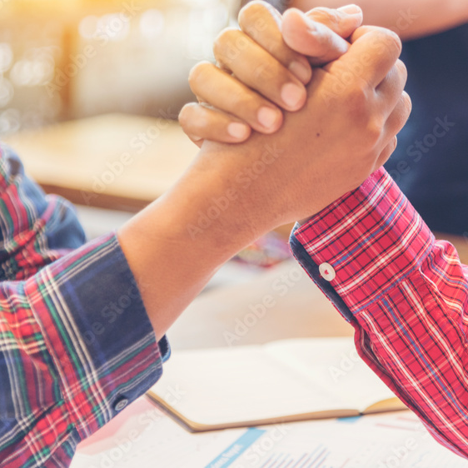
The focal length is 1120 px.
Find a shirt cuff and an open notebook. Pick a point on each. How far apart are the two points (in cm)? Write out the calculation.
Shirt cuff: pixel (96, 332), depth ≈ 67.5 cm
Open notebook: pixel (270, 385), depth ≈ 92.1 cm
Difference across the image ≈ 12.1 cm
Depth difference = 92.1 − 67.5 = 24.6 cm
Distance = √(difference across the image² + depth difference²) = √(12.1² + 24.6²) = 27.4 cm
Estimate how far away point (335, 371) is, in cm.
94.9
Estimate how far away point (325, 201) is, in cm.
73.6
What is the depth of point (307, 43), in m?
0.718
